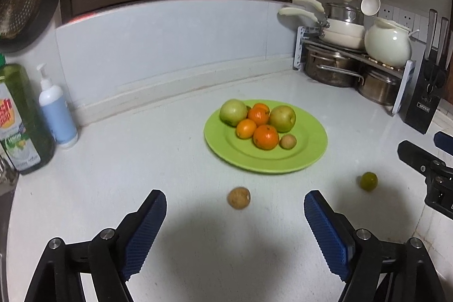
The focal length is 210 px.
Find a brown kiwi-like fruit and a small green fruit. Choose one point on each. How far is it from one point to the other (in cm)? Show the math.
Brown kiwi-like fruit: at (238, 197), depth ≈ 23.9 cm
Small green fruit: at (369, 180), depth ≈ 25.6 cm
Gap in the image plane ≈ 19.6 cm
Depth gap = 25.6 − 23.9 = 1.7 cm
Total distance = √(gap in the image plane² + depth gap²) = √(19.6² + 1.7²) = 19.7 cm
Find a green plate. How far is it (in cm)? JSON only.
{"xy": [308, 151], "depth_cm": 32.1}
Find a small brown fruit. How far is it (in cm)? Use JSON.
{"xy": [288, 141], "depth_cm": 32.9}
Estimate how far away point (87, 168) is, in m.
0.293
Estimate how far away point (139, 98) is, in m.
0.463
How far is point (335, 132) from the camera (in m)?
0.395
